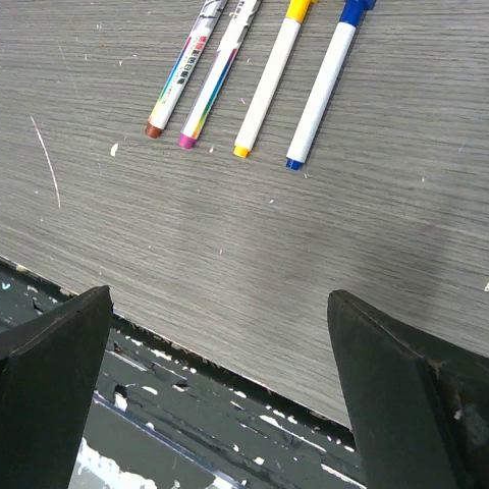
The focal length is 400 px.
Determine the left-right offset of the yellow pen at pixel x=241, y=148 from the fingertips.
Right: 12 millimetres.
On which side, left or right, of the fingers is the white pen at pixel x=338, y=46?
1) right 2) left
1
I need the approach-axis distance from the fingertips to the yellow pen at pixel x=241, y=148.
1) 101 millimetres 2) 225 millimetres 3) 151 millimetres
1
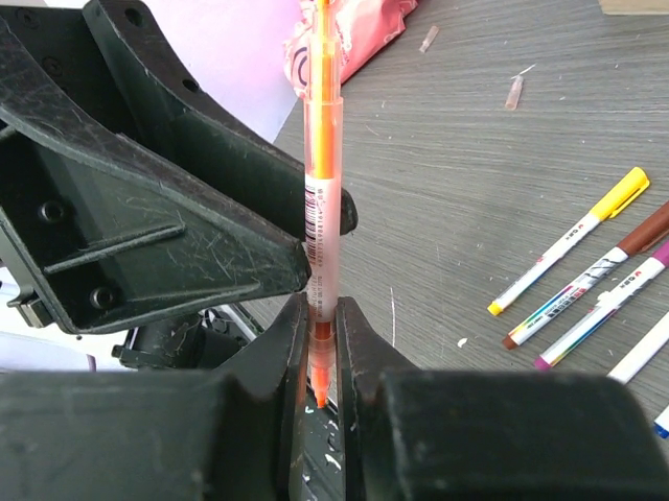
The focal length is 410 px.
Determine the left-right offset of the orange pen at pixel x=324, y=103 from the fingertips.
Right: 1 millimetre.
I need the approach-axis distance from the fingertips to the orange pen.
9 millimetres.
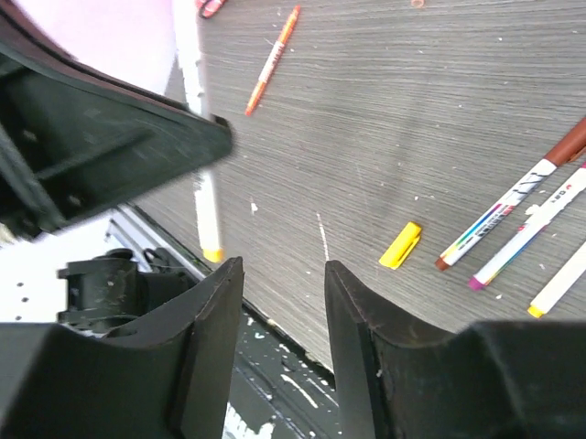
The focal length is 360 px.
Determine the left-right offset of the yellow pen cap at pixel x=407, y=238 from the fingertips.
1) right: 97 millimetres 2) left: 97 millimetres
1
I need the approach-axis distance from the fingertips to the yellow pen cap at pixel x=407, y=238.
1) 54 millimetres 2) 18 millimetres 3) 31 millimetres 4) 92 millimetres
4
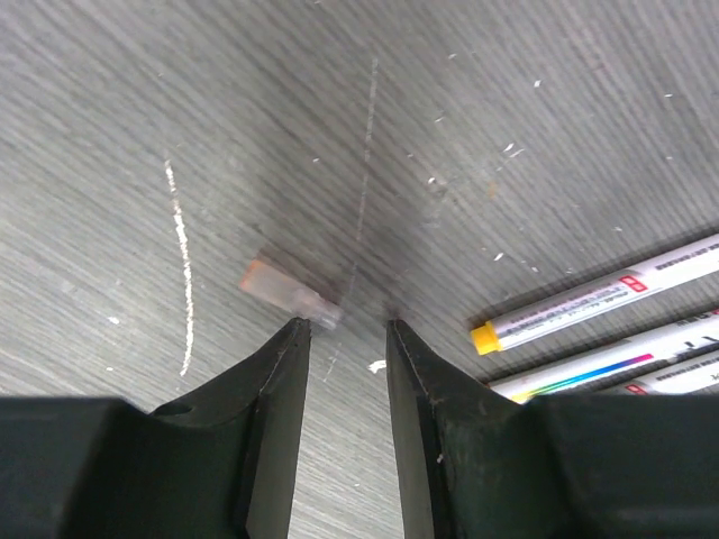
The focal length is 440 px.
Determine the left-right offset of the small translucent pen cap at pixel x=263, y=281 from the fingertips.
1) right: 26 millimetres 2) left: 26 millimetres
2
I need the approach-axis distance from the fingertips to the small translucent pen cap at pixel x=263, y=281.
6 millimetres.
